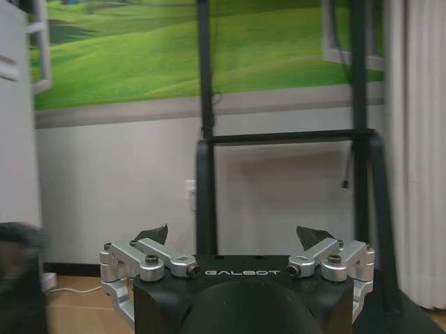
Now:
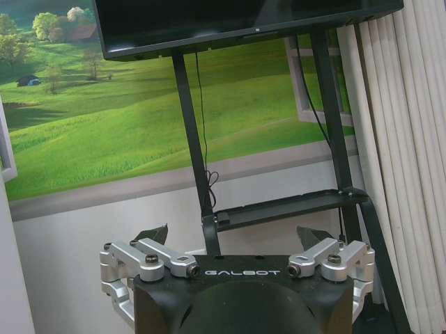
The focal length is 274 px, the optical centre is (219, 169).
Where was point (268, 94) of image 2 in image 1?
[293, 29]
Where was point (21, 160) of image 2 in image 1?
[56, 73]
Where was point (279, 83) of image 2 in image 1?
[306, 17]
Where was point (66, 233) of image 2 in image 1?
[84, 145]
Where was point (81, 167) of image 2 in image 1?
[104, 85]
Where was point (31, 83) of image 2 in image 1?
[72, 2]
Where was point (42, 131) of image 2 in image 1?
[76, 48]
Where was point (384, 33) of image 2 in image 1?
out of view
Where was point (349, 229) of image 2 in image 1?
[356, 178]
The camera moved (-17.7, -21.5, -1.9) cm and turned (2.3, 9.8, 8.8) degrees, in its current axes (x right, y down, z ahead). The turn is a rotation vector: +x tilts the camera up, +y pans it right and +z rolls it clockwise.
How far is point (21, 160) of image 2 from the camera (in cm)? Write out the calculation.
Same point in image 1: (56, 73)
Lens distortion: small
Corrected for the turn = (56, 73) rotated by (-2.3, -9.8, -8.8) degrees = (-27, 106)
Shift in y = 106 - 160 = -54 px
Pixels from centre = 106 - 169 = -63 px
Depth = (focal length · move down - pixels from centre · move ahead) / shift = (274 · (-21.5) - (-63) · (-1.9)) / (-54) = (-5891 - 119.7) / (-54) = -6010.7 / (-54) = 111.3 cm
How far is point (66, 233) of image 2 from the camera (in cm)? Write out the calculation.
Same point in image 1: (84, 145)
Lens distortion: small
Corrected for the turn = (84, 145) rotated by (-2.3, -9.8, -8.8) degrees = (19, 181)
Shift in y = 181 - 233 = -52 px
Pixels from centre = 181 - 169 = 12 px
Depth = (focal length · move down - pixels from centre · move ahead) / shift = (274 · (-21.5) - 12 · (-1.9)) / (-52) = (-5891 - (-22.8)) / (-52) = -5868.2 / (-52) = 112.8 cm
